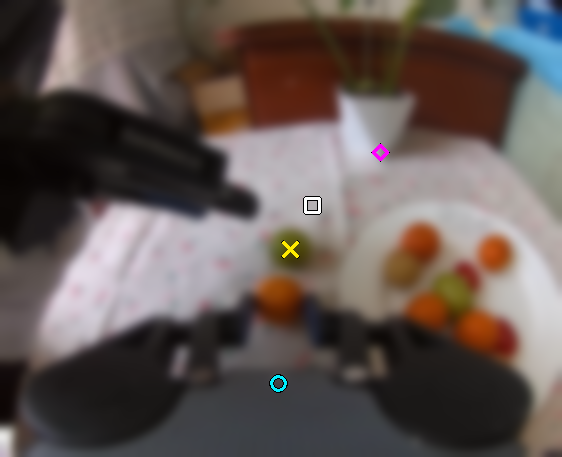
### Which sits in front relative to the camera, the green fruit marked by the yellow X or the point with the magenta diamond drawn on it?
green fruit marked by the yellow X

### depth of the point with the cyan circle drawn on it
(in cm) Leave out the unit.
5

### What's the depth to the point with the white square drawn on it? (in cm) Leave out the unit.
26

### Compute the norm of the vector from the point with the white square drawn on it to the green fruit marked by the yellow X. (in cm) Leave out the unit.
8

